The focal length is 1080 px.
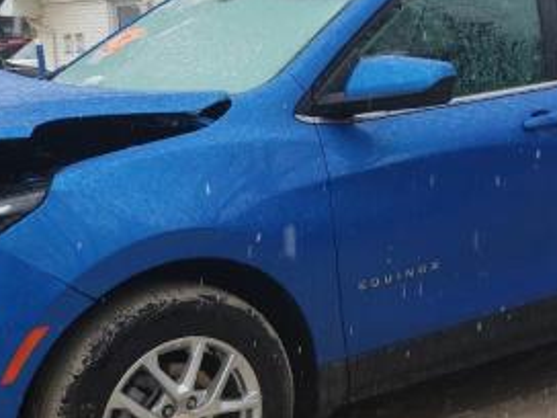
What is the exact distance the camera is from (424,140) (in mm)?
3336

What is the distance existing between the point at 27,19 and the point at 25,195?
940 inches

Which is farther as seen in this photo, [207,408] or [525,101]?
[525,101]

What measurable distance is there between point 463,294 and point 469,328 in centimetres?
13

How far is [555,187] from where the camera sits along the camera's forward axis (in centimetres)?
363

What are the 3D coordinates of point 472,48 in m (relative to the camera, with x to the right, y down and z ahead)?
(0.65, -0.53, 3.62)

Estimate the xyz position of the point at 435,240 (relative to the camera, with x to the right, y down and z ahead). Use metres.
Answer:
(0.49, 0.10, 3.35)

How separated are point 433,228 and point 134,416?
1111 mm

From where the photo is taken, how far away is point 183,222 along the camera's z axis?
2.85 meters

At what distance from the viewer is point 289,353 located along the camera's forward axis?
320cm

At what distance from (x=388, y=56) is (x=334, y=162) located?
380mm

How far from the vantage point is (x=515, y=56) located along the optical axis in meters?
3.69

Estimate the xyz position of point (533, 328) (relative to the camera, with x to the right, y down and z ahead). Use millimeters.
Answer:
(882, 414, 3686)

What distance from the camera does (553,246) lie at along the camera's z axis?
12.0 feet

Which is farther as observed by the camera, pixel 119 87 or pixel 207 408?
pixel 119 87

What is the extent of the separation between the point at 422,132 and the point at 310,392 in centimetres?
87

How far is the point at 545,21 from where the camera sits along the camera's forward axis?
3.80 m

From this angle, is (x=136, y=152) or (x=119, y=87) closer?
(x=136, y=152)

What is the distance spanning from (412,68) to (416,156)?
0.98ft

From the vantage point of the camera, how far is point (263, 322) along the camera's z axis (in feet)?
9.87

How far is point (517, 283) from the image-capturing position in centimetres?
359
